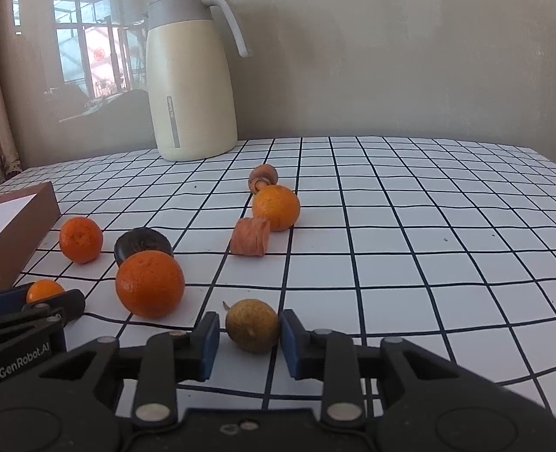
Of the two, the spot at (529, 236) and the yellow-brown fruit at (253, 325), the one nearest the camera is the yellow-brown fruit at (253, 325).
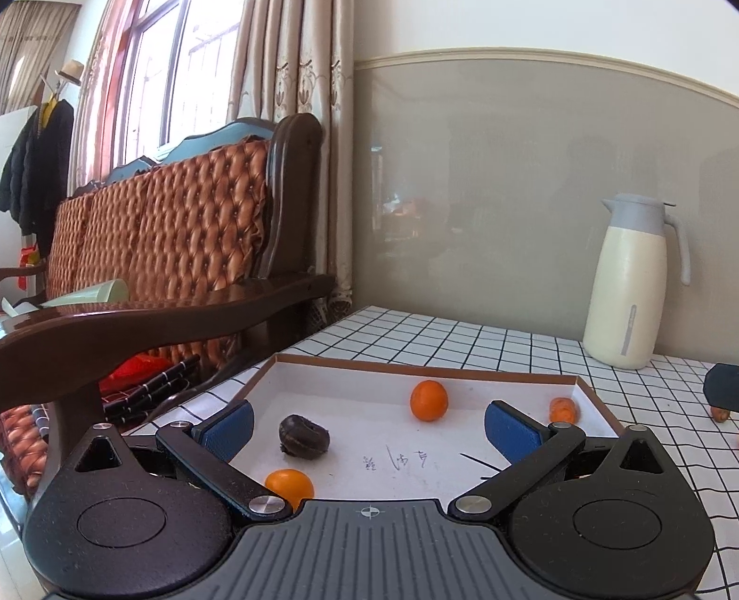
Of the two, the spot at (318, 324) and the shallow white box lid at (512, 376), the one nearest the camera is the shallow white box lid at (512, 376).
